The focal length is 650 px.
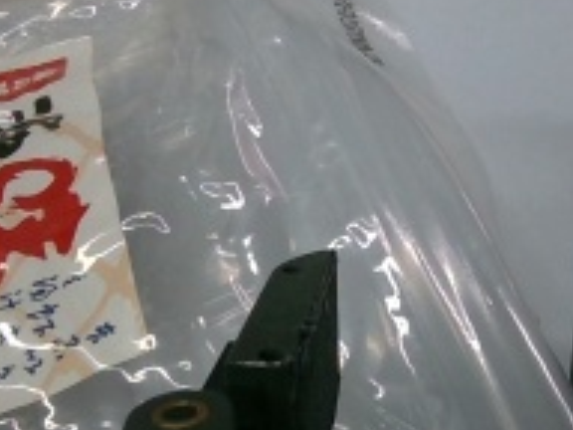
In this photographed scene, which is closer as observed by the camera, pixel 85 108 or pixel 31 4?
pixel 85 108

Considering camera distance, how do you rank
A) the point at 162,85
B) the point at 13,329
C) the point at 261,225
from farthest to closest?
the point at 162,85 > the point at 261,225 > the point at 13,329

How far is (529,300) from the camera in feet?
0.400

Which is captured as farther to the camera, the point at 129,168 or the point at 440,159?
the point at 129,168

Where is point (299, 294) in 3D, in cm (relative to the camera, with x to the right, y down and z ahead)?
(0.2, 1.0, 8.6)

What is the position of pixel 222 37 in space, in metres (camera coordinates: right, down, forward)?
(-0.016, -0.048, 0.186)

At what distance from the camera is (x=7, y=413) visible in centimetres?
11.8

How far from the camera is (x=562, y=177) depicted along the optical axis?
136mm

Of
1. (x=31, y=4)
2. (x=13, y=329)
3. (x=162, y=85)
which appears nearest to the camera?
(x=13, y=329)

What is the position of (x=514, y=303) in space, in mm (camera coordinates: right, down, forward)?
(44, 17, 118)

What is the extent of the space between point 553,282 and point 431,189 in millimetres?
33

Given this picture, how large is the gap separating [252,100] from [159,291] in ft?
0.183

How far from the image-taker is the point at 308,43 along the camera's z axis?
0.177 m

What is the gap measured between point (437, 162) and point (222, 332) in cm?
6.0

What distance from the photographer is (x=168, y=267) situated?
0.147 meters

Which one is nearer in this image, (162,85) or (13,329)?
(13,329)

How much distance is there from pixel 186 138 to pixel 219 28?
3.8 centimetres

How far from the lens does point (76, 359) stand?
0.118 meters

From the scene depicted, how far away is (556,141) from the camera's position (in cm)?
14.2

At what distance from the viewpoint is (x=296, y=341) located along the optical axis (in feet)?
0.245

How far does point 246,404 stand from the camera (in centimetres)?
7.2

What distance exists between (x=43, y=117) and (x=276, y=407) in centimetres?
11.1

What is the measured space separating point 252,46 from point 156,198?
5.1cm
